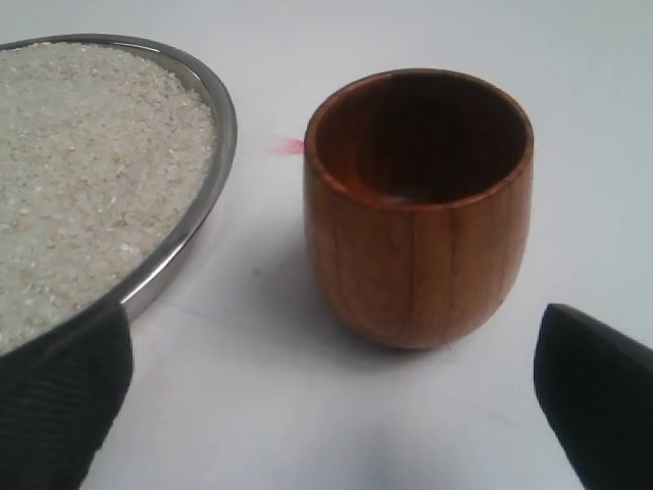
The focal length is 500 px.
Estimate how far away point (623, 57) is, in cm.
30.4
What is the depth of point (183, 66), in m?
0.272
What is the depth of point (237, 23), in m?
0.370
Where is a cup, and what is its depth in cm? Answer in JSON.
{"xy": [418, 209], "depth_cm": 12.5}
